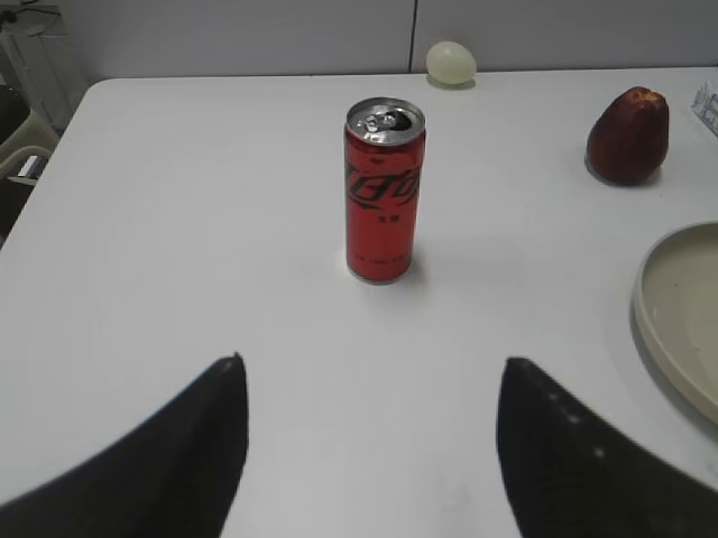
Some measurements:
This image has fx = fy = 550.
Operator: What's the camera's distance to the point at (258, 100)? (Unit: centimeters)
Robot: 60.6
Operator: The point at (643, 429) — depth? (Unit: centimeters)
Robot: 34.9
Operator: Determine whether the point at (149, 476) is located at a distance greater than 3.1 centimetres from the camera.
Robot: yes
